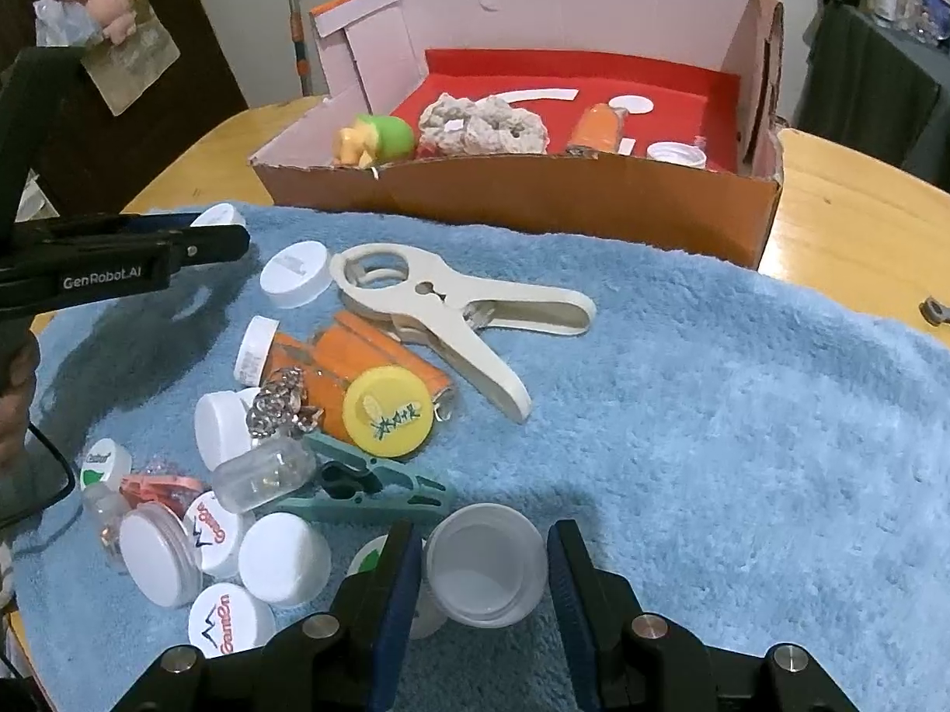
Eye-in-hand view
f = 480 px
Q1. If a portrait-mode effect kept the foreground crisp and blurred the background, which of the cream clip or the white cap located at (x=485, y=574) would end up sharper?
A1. the white cap

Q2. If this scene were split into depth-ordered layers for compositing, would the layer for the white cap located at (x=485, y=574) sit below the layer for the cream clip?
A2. no

